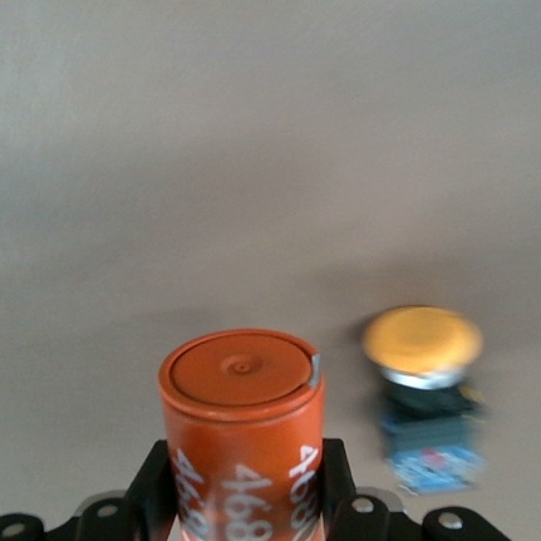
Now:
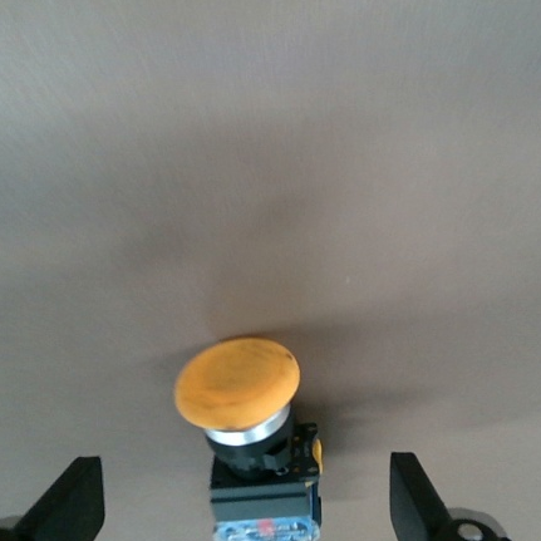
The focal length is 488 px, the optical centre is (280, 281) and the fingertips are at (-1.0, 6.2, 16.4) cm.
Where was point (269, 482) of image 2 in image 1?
[438, 417]
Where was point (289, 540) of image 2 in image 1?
[450, 468]
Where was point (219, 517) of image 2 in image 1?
[395, 448]
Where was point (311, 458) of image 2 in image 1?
[463, 398]
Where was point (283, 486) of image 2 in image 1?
[448, 421]
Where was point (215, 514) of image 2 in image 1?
[393, 445]
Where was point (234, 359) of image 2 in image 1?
[414, 321]
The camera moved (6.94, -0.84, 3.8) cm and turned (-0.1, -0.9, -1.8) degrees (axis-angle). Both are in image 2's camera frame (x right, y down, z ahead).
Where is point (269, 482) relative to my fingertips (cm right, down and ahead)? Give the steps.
In image 1: (438, 417)
Lens distortion: small
Without the rotation = (438, 417) rotated by (0.1, 0.9, 1.8) degrees = (442, 422)
Disparity in x = 442 − 269 = 173 px
Pixels from centre = 442 − 280 = 162 px
Depth = (focal length × move right − pixels from centre × move ahead) ÷ disparity = (488 × 6.94 − 162 × 3.8) ÷ 173 = (3386.72 − 615.6) ÷ 173 = 2771.12 ÷ 173 = 16.0 cm
Right of the camera = (x − centre x) × depth ÷ focal length = (269 − 280) × 16.0 ÷ 488 = -0.4 cm
Down from the camera = (y − centre y) × depth ÷ focal length = (482 − 281) × 16.0 ÷ 488 = 6.6 cm
Offset = (right, down, depth) − fingertips = (-0.4, 6.6, 16.0) − (-1.0, 6.2, 16.4) = (0.6, 0.4, -0.4) cm
If I closed now, would that point be between the fingertips? yes
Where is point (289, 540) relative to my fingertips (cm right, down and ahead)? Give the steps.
In image 1: (450, 468)
Lens distortion: small
Without the rotation = (450, 468) rotated by (0.1, 0.9, 1.8) degrees = (453, 473)
Disparity in x = 453 − 289 = 164 px
Pixels from centre = 453 − 280 = 173 px
Depth = (focal length × move right − pixels from centre × move ahead) ÷ disparity = (488 × 6.94 − 173 × 3.8) ÷ 164 = (3386.72 − 657.4) ÷ 164 = 2729.32 ÷ 164 = 16.6 cm
Right of the camera = (x − centre x) × depth ÷ focal length = (289 − 280) × 16.6 ÷ 488 = 0.3 cm
Down from the camera = (y − centre y) × depth ÷ focal length = (540 − 281) × 16.6 ÷ 488 = 8.8 cm
Offset = (right, down, depth) − fingertips = (0.3, 8.8, 16.6) − (-1.0, 6.2, 16.4) = (1.3, 2.6, 0.2) cm
If I closed now, would that point be between the fingertips? no
